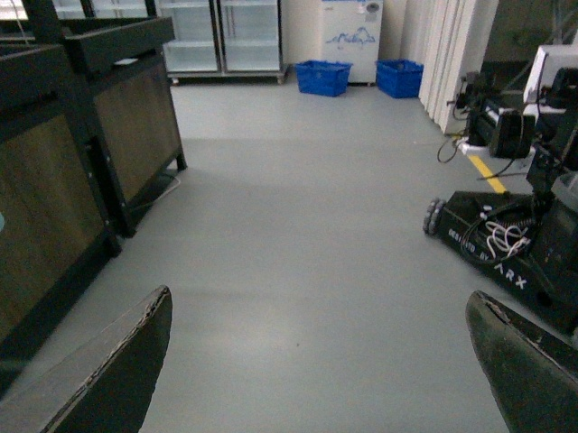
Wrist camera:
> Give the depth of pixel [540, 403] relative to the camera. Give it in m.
The depth is 0.074 m.
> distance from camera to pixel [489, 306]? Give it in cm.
The depth is 9.0 cm.
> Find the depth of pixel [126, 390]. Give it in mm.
76 mm, roughly.
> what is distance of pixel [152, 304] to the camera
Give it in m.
0.087 m or so.
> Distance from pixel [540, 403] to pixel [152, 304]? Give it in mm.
Somewhere around 88 mm.
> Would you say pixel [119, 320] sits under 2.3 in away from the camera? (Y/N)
N
